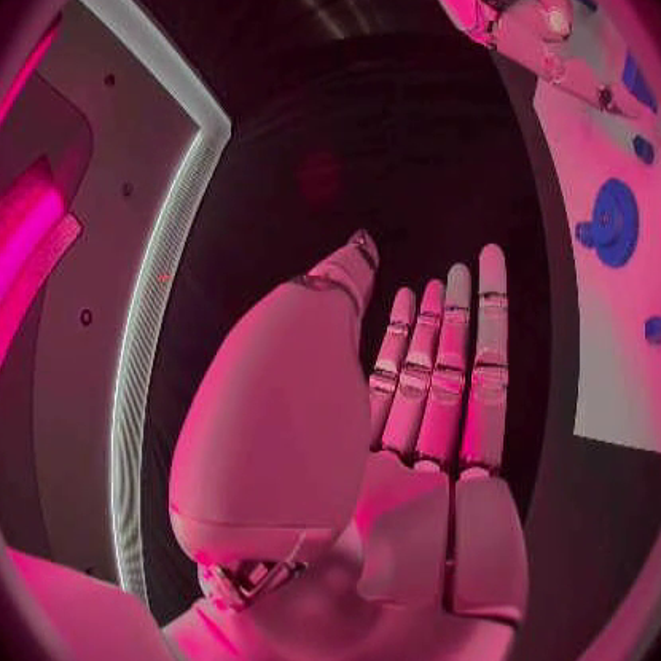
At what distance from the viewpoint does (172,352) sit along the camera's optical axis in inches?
37.08

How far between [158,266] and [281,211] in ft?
2.960

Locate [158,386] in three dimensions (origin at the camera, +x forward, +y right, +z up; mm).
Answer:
(942, -931, -247)

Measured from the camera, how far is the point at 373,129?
761 millimetres

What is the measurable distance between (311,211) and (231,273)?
0.409 m

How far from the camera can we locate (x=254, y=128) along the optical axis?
1.258 meters

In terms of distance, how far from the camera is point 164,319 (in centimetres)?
107.0

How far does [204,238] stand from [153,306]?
1.514 feet

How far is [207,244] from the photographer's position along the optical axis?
3.431ft

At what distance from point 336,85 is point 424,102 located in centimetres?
61.3

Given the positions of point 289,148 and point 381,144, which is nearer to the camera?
point 381,144

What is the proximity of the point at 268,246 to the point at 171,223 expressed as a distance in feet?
3.031

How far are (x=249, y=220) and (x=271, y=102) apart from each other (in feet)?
3.457

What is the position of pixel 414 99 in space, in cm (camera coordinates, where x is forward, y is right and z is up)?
(71.4, 38.0, 83.6)

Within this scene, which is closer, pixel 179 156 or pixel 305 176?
pixel 305 176

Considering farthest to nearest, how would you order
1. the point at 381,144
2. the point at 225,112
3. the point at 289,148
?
1. the point at 225,112
2. the point at 289,148
3. the point at 381,144

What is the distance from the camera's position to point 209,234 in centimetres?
107.0

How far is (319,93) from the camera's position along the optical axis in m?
1.023

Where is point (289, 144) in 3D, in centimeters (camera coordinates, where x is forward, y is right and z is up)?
(98.0, -22.5, 79.7)

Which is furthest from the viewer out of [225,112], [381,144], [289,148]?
[225,112]

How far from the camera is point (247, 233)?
0.907 meters

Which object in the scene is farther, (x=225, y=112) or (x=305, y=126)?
(x=225, y=112)

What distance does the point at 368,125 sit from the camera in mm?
781
